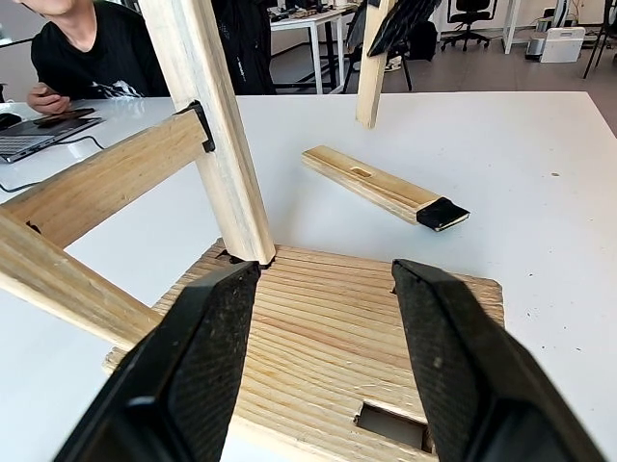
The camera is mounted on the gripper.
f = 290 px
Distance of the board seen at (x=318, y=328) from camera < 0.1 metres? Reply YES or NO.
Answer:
NO
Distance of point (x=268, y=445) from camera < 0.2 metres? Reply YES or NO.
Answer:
YES
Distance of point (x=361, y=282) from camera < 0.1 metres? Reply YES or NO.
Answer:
NO
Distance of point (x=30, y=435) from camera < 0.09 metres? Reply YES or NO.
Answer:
NO
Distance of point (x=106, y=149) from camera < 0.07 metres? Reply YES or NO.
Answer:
NO
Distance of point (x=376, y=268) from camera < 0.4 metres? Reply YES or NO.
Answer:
YES
